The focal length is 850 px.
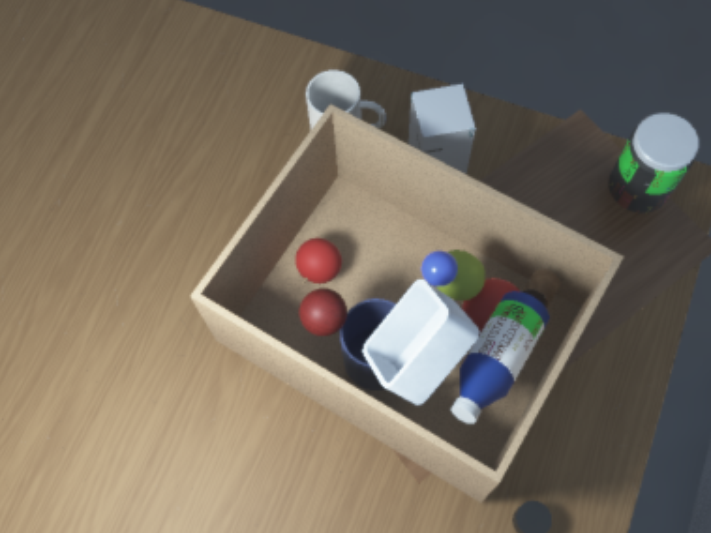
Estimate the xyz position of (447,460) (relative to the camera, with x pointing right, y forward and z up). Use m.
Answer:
(0.102, 0.937, -0.215)

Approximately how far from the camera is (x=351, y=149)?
111.8 centimetres

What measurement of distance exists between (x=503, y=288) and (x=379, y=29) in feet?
4.262

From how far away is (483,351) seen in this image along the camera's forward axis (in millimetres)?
958

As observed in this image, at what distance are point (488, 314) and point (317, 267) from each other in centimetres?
22.7

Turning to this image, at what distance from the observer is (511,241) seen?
1.083 m

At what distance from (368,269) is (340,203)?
10.8 cm

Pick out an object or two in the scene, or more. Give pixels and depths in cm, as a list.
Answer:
- cap [531, 520]: 100.3 cm
- tray [411, 335]: 97.9 cm
- box [443, 124]: 109.8 cm
- jar [653, 162]: 106.7 cm

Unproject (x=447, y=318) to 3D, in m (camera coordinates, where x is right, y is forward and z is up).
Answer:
(0.096, 0.881, -0.054)

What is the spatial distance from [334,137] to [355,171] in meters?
0.070

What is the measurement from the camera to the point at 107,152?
124.3 centimetres

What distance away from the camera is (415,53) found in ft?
7.070

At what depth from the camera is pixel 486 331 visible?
98.1cm

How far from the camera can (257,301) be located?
45.10 inches

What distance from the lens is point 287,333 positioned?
44.39 inches
